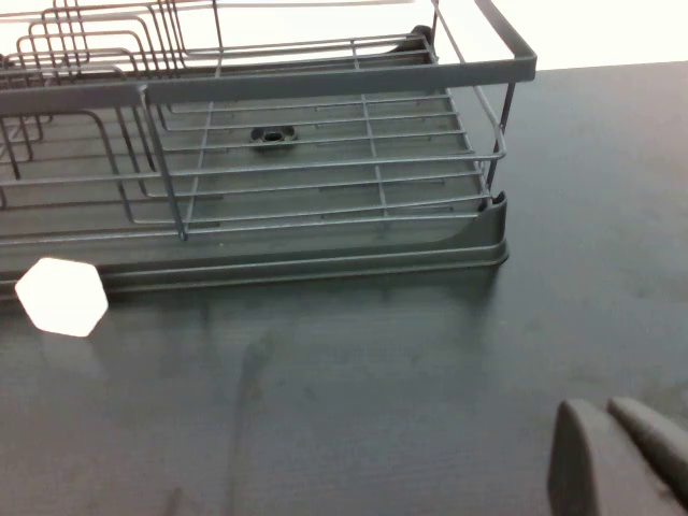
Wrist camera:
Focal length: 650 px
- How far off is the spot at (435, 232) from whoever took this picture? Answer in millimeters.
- approx. 430 millimeters
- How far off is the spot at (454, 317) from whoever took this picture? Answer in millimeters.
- approx. 380 millimeters
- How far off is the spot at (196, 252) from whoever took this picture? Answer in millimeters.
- approx. 420 millimeters
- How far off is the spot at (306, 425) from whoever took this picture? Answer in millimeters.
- approx. 333 millimeters
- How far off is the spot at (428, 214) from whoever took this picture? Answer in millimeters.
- approx. 438 millimeters
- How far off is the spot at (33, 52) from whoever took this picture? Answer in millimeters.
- approx. 604 millimeters
